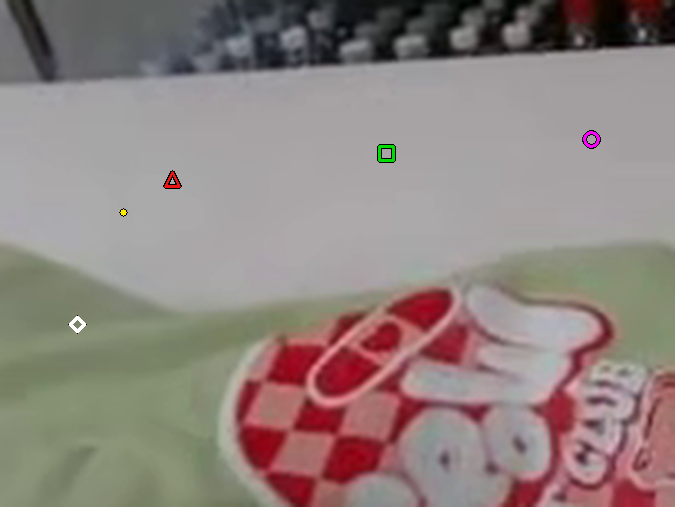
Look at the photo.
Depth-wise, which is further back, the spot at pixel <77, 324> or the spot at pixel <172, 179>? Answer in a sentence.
Of the spot at pixel <77, 324> and the spot at pixel <172, 179>, the one farther from the camera is the spot at pixel <172, 179>.
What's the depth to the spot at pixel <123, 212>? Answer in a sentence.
The spot at pixel <123, 212> lies at roughly 0.491 m from the camera.
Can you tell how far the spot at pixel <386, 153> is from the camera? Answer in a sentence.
The spot at pixel <386, 153> is at a depth of 0.470 m.
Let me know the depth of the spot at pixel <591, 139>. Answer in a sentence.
The distance from the camera to the spot at pixel <591, 139> is 0.430 m.
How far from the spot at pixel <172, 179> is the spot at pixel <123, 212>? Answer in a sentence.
The vector from the spot at pixel <123, 212> to the spot at pixel <172, 179> has a length of 0.030 m.
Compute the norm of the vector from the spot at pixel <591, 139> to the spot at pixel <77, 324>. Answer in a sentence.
The spot at pixel <77, 324> lies at a distance from the spot at pixel <591, 139> of about 0.199 m.
